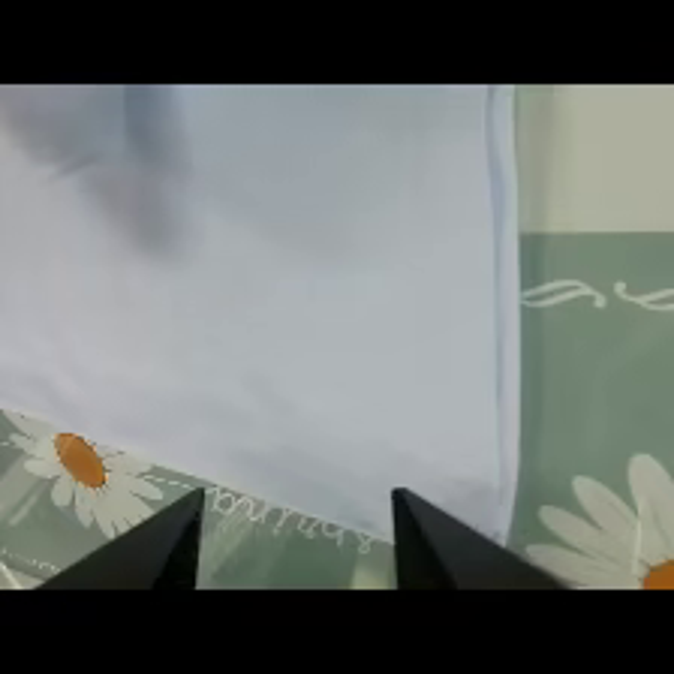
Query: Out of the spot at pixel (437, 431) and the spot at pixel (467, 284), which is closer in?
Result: the spot at pixel (467, 284)
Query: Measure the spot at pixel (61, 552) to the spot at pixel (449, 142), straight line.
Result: 15.4 inches
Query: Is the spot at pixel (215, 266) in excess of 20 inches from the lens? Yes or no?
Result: no
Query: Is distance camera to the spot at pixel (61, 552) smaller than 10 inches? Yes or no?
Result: no
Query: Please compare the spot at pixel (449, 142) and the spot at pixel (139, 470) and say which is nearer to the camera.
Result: the spot at pixel (449, 142)
